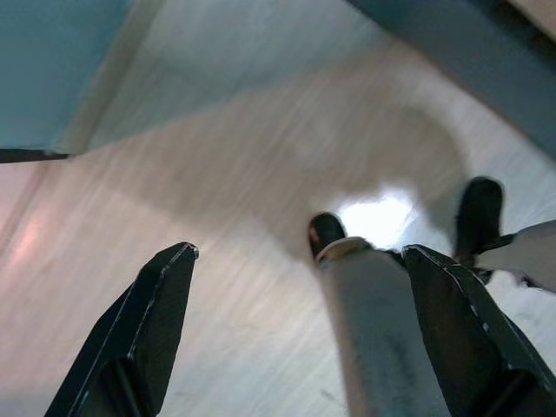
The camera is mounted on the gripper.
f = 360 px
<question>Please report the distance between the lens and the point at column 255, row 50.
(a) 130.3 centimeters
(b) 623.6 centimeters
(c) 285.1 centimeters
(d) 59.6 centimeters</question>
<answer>(d) 59.6 centimeters</answer>
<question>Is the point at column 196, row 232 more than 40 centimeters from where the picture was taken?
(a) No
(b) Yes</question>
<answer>(b) Yes</answer>
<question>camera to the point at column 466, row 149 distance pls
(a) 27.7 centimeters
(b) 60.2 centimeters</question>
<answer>(b) 60.2 centimeters</answer>
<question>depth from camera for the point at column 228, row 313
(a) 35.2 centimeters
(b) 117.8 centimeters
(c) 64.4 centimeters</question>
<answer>(c) 64.4 centimeters</answer>
